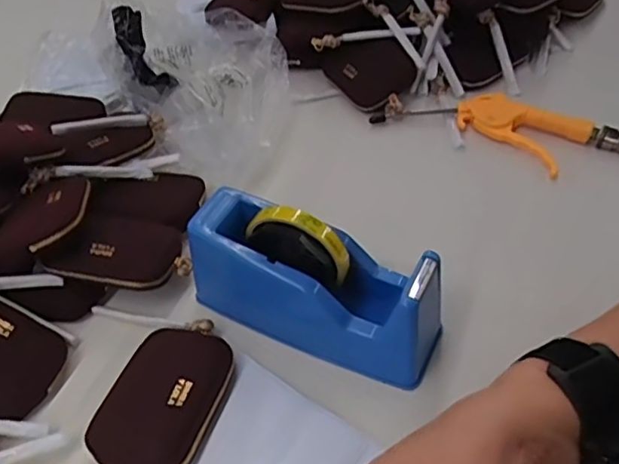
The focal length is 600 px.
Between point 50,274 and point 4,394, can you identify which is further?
point 50,274

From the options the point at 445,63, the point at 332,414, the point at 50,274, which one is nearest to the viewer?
the point at 332,414

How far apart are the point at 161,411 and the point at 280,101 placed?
40.9 centimetres

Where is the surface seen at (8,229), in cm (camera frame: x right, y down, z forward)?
(-26.8, -0.2, 52.4)

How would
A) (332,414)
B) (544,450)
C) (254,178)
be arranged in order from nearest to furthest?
1. (544,450)
2. (332,414)
3. (254,178)

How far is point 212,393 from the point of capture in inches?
17.34

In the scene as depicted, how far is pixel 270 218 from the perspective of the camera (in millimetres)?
457

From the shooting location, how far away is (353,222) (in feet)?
2.200

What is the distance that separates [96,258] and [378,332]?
0.823ft

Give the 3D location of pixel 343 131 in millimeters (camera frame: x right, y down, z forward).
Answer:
(38, -114, 683)

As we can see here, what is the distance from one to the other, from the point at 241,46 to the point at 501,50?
0.340 meters

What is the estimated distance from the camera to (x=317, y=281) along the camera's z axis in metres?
0.447

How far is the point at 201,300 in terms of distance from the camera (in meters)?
0.531

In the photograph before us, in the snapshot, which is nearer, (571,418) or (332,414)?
(571,418)

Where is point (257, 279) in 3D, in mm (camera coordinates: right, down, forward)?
(-41, 37, 466)

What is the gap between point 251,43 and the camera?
2.662 feet

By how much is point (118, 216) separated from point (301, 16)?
1.226 ft

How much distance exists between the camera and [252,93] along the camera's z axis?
2.339ft

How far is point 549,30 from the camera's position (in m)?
0.784

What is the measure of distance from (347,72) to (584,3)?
382mm

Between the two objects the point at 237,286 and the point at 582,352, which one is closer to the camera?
the point at 582,352

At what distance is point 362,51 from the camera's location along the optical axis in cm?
72.6

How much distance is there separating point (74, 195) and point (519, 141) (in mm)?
454
